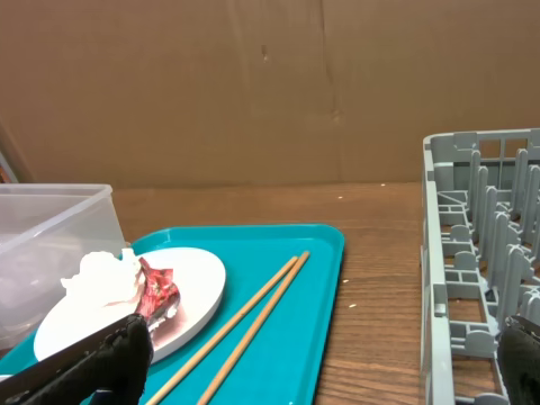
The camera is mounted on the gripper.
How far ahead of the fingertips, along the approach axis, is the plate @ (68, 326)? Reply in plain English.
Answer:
Moving straight along its axis, the tool tip reaches the level of the plate @ (68, 326) after 212 millimetres.
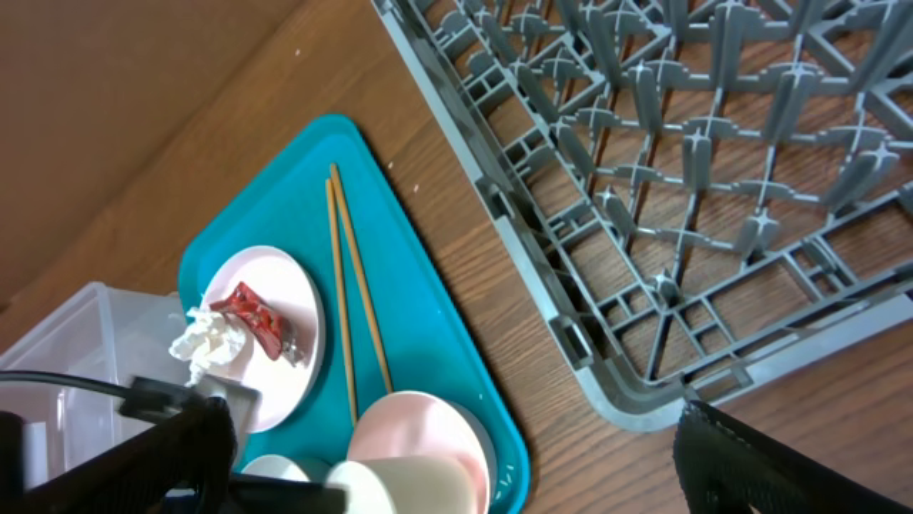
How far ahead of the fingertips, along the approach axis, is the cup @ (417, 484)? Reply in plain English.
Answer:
Moving straight along its axis, the tool tip reaches the level of the cup @ (417, 484) after 131 millimetres.
